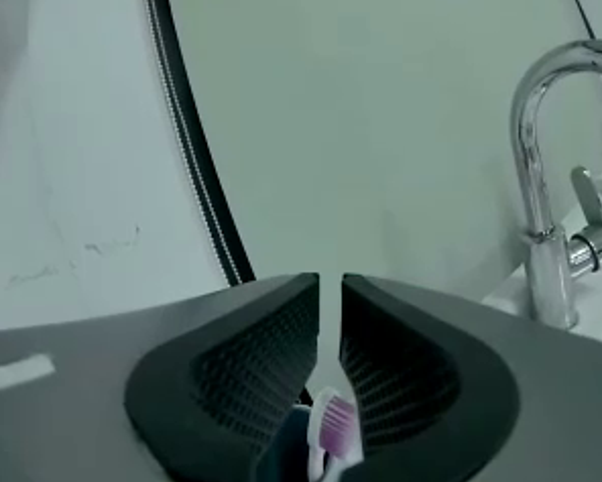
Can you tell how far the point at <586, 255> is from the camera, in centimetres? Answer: About 24 cm.
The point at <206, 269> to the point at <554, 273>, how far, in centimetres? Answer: About 30 cm.
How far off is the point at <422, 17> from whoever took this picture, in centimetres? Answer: About 48 cm.
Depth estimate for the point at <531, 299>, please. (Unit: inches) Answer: About 11 in.
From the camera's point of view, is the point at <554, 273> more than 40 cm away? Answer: No.
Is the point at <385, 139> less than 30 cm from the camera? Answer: No.
